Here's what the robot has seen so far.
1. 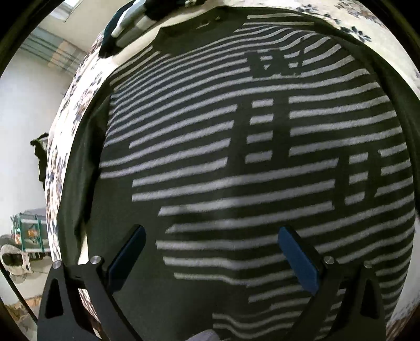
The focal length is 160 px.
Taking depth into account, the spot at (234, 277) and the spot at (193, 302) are 0.06m apart.
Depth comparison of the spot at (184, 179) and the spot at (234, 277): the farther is the spot at (184, 179).
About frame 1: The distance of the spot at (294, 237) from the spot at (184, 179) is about 0.11m.
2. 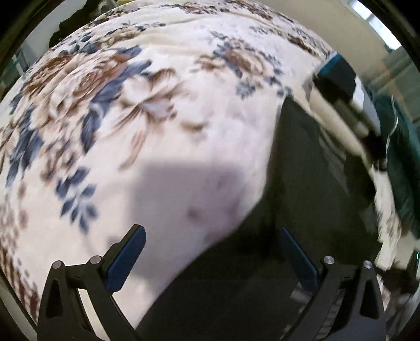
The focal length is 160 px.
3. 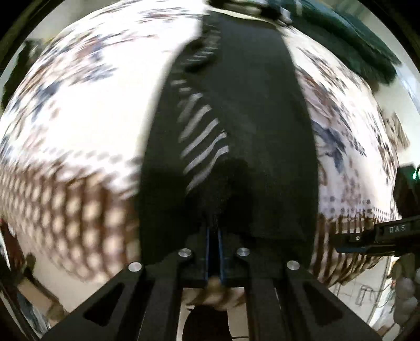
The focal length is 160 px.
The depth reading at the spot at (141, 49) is 0.18m.
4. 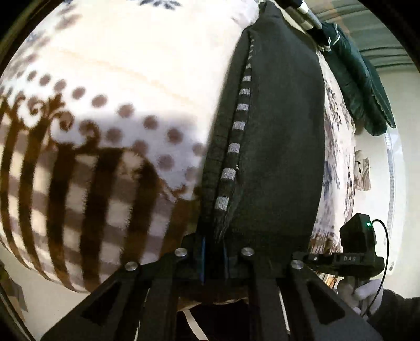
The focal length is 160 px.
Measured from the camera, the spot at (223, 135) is 0.14m away.
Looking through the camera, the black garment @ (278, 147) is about 0.18m away.
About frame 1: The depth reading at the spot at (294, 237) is 0.09m.
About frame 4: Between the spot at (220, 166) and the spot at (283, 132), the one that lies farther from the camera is the spot at (283, 132).
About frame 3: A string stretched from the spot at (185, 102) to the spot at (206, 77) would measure 0.05m.
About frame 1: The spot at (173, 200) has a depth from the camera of 0.16m.
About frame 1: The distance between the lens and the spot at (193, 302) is 0.13m.
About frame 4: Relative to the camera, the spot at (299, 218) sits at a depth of 0.19m.
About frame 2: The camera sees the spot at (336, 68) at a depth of 0.18m.
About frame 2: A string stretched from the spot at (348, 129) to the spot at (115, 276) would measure 0.37m.
